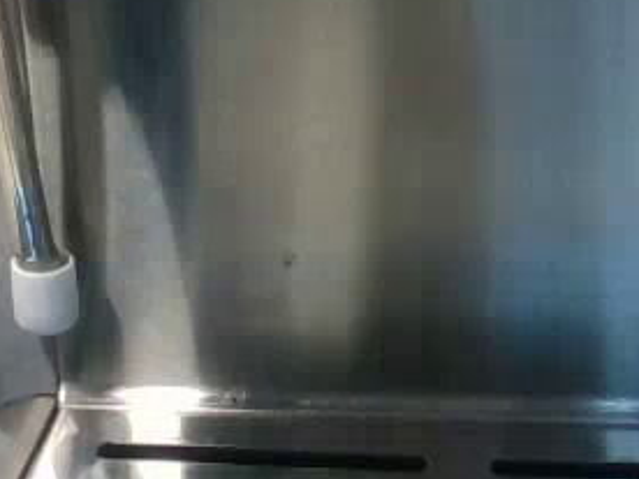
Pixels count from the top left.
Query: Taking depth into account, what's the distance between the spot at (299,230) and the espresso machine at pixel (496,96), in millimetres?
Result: 48 mm
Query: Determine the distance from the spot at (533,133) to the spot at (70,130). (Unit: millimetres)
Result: 90 mm
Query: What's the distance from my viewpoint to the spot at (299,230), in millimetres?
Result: 280 mm
